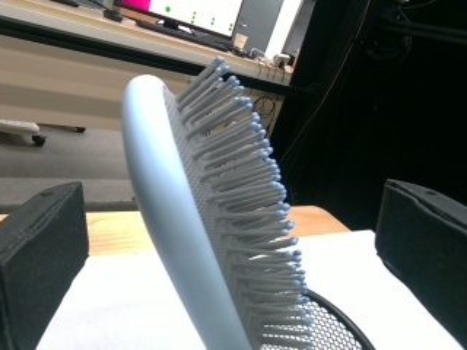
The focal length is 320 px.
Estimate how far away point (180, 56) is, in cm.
125.0
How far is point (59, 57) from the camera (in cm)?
111.6
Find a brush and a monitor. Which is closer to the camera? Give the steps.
Brush: pixel (210, 191), depth ≈ 7.6 cm
Monitor: pixel (210, 16), depth ≈ 158.1 cm
Compare the depths: 7.6 < 158.1
Answer: brush
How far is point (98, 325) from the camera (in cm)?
23.6
